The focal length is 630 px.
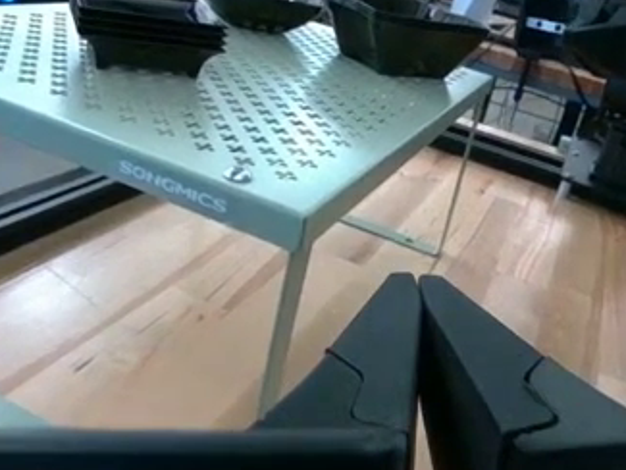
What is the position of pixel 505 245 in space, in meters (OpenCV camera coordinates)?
(0.170, 0.009, 0.538)

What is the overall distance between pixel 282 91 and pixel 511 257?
305 millimetres

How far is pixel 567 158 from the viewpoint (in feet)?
2.360

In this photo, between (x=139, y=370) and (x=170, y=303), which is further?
(x=170, y=303)

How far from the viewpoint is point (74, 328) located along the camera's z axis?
35.0cm

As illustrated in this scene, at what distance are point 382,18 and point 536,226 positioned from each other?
12.72 inches

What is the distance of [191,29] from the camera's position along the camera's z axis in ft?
0.902

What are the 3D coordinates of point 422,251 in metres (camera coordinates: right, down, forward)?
(0.090, 0.013, 0.503)

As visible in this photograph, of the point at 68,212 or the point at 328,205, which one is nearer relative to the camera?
the point at 328,205

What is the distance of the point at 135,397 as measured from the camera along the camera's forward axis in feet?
1.029

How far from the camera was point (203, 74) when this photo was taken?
294 mm

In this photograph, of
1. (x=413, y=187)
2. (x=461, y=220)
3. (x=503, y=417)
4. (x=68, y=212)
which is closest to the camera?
(x=503, y=417)

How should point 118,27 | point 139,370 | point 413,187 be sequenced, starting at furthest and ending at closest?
point 413,187 → point 139,370 → point 118,27

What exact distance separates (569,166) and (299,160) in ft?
1.880

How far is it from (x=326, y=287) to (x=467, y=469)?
35.9cm

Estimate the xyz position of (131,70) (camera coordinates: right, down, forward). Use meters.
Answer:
(-0.079, -0.072, 0.277)

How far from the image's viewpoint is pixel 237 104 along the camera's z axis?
0.262 m

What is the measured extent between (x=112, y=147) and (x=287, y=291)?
0.235 ft

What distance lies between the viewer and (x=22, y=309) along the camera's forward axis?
35.7 cm

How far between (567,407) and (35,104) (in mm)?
204

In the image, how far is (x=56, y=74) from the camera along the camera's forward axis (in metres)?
0.250

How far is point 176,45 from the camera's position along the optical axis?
271mm
